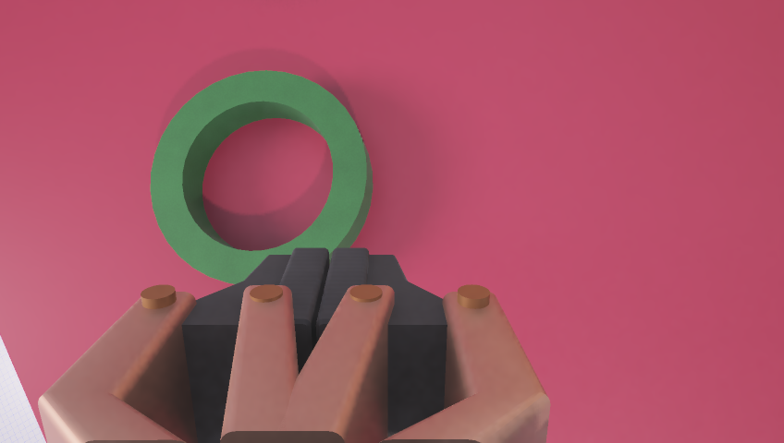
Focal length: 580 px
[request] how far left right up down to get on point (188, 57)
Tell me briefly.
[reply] It needs 103 mm to the left and 28 mm up.
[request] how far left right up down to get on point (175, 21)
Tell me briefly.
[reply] It needs 112 mm to the left and 47 mm up.
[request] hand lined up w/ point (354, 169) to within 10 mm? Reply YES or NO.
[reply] NO
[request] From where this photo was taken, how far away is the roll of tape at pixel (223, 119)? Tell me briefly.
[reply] Roughly 297 mm from the viewpoint.
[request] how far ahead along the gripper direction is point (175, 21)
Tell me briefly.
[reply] 257 mm more.
